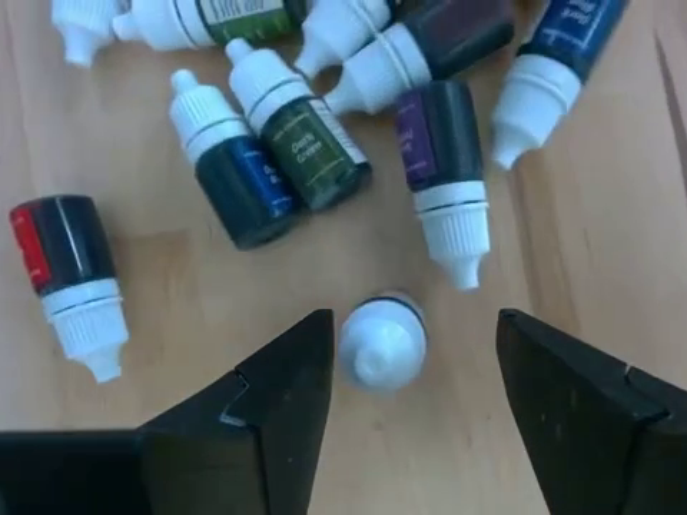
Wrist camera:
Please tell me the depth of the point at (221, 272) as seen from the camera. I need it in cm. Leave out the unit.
13.1
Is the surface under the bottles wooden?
Yes, it looks like light wood with visible grain.
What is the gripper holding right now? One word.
Nothing
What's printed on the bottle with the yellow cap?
No yellow cap, they're all white.
